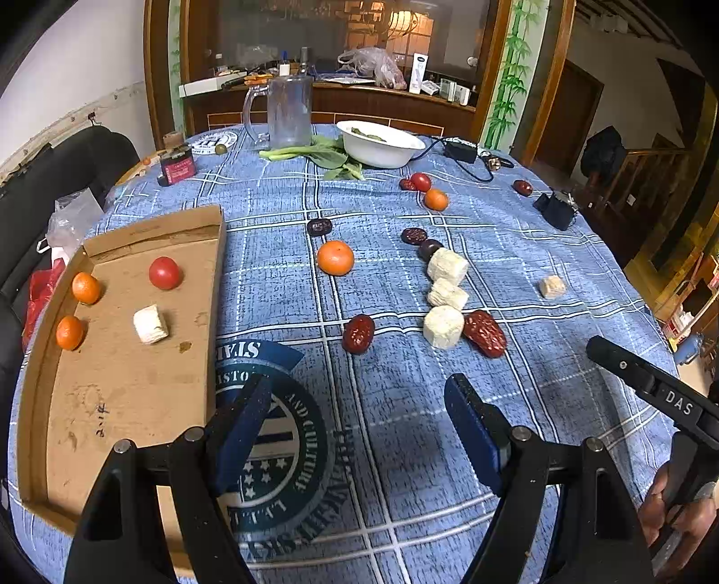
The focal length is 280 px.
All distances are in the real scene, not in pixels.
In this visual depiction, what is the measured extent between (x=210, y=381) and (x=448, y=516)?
174 mm

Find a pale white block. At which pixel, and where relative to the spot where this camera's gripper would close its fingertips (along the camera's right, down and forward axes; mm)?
[150,324], offset (-156, -19, 33)

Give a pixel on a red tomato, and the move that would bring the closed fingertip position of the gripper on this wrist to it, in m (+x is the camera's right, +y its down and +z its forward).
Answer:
(165,272), offset (-0.172, -0.062, 0.070)

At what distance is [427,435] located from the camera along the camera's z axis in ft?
0.540

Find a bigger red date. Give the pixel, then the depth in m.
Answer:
(485, 333), 0.201 m

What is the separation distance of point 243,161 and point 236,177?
71 millimetres

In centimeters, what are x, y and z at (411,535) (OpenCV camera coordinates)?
(3.2, 13.9, 11.9)

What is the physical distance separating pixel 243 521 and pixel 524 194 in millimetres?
627

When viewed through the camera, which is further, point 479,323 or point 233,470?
point 479,323

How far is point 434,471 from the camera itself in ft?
0.485

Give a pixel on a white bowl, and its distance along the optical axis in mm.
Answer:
(379, 144), 362 mm

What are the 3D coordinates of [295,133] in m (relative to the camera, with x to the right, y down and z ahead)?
(-0.110, -0.295, 0.408)

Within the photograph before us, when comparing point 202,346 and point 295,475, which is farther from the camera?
point 202,346

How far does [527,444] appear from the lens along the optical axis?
6.4 cm

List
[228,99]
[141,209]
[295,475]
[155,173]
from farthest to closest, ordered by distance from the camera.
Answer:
[228,99]
[155,173]
[141,209]
[295,475]

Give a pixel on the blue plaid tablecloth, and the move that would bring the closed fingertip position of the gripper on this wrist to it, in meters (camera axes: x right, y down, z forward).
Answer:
(404, 449), offset (0.030, 0.059, 0.027)

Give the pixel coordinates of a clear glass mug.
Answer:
(287,112)

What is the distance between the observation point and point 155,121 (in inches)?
34.08

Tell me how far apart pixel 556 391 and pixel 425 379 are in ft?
0.424

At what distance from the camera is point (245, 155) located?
42.7 cm

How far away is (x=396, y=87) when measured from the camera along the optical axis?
742 mm

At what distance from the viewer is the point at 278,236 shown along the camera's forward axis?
0.283 meters

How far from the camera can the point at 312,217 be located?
11.90 inches
